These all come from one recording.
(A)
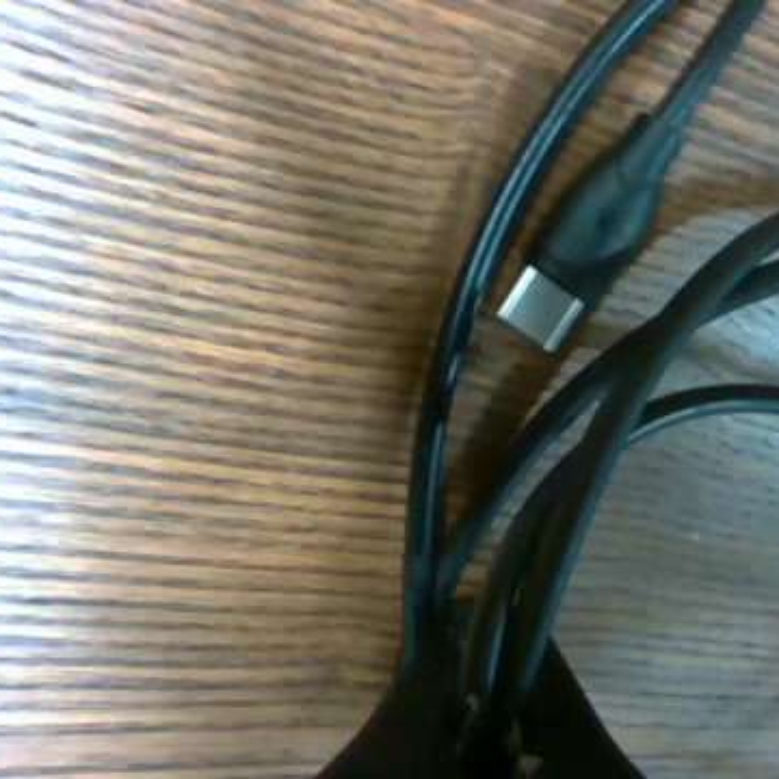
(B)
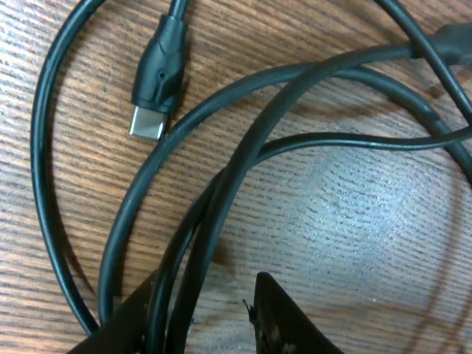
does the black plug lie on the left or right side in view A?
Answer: right
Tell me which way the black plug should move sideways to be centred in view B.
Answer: right
